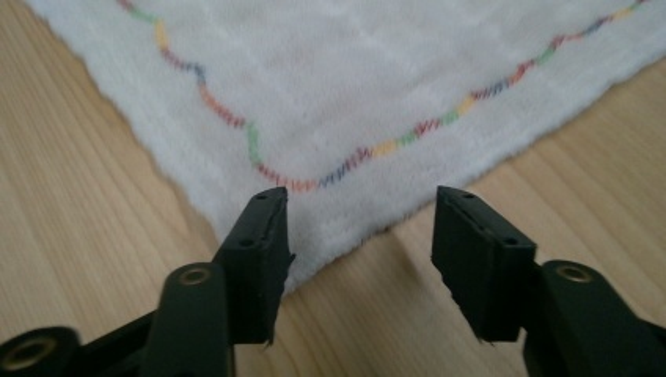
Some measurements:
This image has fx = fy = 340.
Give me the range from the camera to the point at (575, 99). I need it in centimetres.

15.0 centimeters, roughly.

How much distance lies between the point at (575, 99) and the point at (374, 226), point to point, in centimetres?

My estimate is 11.2 centimeters.

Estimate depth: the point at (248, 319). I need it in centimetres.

Depth: 7.0 centimeters.

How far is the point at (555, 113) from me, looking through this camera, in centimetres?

About 14.6 centimeters from the camera.

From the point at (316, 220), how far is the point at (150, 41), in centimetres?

roughly 10.3 centimeters

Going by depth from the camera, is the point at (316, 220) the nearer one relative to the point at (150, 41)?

Yes

